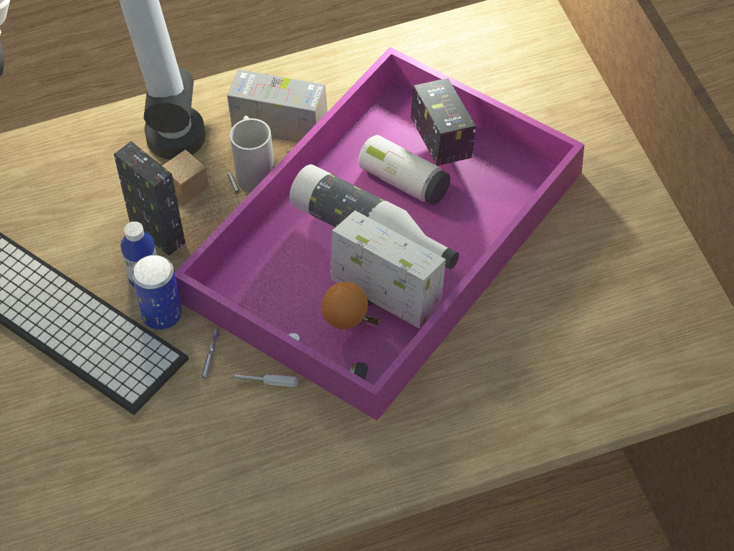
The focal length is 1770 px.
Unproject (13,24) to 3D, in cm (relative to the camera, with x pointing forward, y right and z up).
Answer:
(449.9, -90.0, 63.9)

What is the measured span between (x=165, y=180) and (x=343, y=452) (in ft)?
1.699

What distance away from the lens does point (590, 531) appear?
3.591m

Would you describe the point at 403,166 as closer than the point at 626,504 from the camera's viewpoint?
Yes

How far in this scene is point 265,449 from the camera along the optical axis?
2.719 metres

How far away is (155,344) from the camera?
2822 millimetres

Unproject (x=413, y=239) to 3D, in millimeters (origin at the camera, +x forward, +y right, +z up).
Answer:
(2827, 75, 57)

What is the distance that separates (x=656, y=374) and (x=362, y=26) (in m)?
1.908

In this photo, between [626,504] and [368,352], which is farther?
[626,504]

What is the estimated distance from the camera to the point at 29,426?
9.052 feet

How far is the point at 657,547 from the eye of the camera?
11.699ft

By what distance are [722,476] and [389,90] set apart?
35.52 inches

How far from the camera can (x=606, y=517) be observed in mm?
3609

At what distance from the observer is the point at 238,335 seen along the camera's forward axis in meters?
2.837

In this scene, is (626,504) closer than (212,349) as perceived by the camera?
No

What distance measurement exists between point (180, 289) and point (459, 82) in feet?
2.020

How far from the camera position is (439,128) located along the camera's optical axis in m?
2.921
